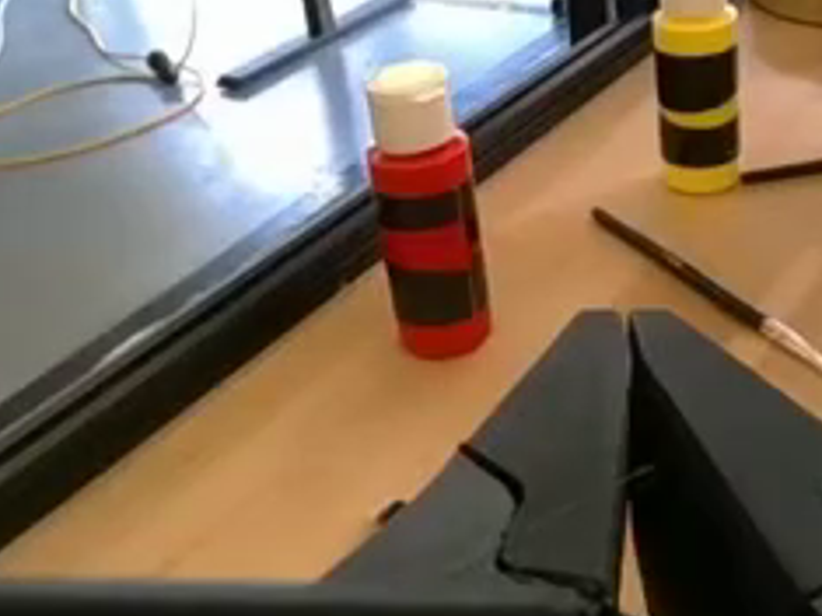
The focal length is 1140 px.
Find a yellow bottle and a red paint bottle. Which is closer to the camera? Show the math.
Yellow bottle: at (697, 64), depth ~ 45.1 cm
Red paint bottle: at (417, 162), depth ~ 36.1 cm
Depths: 36.1 < 45.1
Closer to the camera: red paint bottle
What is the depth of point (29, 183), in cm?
258.0
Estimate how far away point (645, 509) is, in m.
0.089
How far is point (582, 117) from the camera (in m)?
0.560
